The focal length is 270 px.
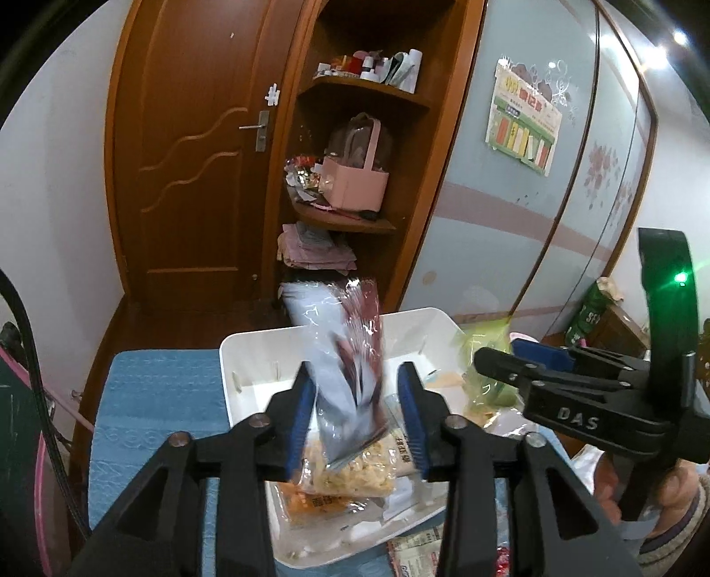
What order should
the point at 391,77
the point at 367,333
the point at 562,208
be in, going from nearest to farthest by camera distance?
the point at 367,333 < the point at 391,77 < the point at 562,208

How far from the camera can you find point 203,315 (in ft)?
4.193

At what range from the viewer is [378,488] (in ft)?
0.658

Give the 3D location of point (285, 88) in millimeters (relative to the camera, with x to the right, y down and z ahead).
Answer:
(-284, -902, 868)

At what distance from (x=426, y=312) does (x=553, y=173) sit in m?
0.966

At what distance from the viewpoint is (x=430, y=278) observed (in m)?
0.932

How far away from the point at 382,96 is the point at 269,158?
648 mm

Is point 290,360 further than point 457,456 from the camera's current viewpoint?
Yes

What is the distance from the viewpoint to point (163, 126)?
79.0cm

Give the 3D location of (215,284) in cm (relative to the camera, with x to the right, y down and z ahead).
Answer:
(-75.1, -9.1, 135.9)

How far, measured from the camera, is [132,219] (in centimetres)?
97.2

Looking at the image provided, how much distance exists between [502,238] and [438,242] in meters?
0.315

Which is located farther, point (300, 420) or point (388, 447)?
point (388, 447)

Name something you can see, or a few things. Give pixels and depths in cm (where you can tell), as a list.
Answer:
- white bin [249, 351]: 29.6 cm
- pink basket [355, 178]: 78.2 cm
- green packet [499, 393]

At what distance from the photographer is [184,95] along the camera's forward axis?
740mm

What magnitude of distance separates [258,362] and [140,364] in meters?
0.187

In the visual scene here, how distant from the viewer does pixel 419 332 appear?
41.4 cm

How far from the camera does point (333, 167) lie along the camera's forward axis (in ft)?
2.687
